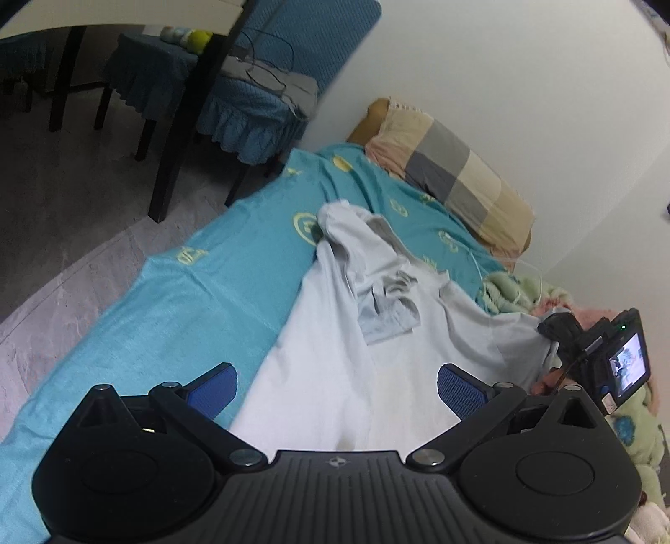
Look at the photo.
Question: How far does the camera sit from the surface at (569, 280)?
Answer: 1153 millimeters

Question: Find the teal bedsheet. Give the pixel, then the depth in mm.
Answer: (176, 293), 289 millimeters

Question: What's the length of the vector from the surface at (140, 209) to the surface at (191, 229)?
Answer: 189 millimeters

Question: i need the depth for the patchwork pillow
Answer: 955 millimeters

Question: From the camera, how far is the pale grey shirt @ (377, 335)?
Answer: 377 millimeters

